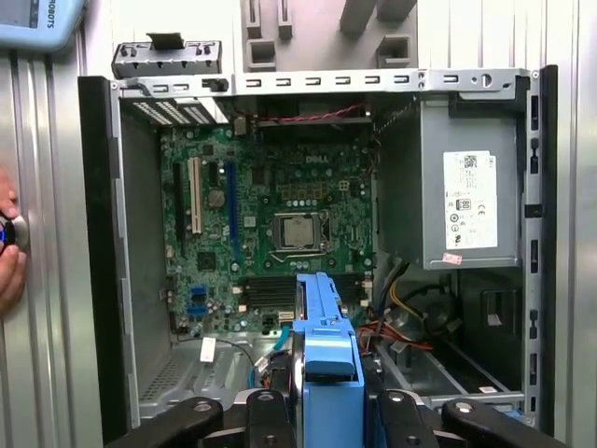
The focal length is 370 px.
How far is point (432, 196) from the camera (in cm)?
29.4
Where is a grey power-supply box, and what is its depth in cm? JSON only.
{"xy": [449, 177], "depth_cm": 29.4}
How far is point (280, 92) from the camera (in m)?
0.271
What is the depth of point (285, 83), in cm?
27.1
